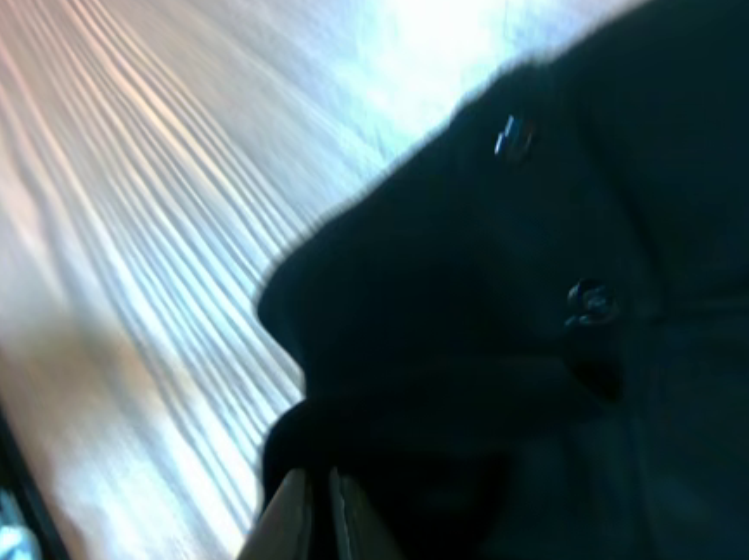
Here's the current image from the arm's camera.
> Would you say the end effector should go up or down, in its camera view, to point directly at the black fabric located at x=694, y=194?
Up.
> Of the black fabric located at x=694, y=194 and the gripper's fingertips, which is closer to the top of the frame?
The black fabric located at x=694, y=194.
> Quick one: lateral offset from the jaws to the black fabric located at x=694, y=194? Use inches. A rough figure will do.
3 inches right.
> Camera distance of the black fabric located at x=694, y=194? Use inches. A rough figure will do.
5 inches.
